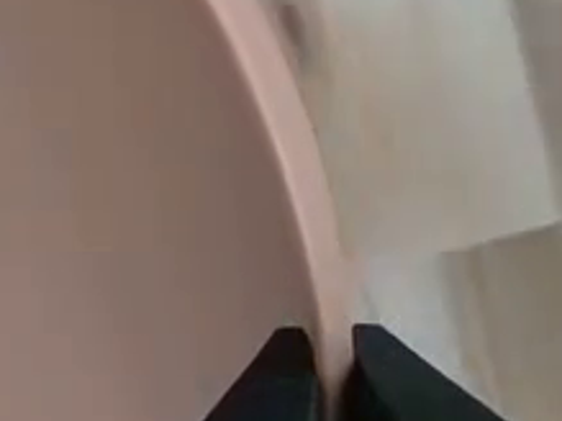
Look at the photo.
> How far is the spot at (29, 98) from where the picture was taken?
Maybe 5.1 inches.
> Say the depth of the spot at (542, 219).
Estimated at 8.4 inches.
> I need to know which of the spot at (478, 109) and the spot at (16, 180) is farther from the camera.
I'd go with the spot at (478, 109).
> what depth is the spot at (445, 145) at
About 8.3 inches from the camera.
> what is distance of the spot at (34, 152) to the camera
Its depth is about 5.2 inches.
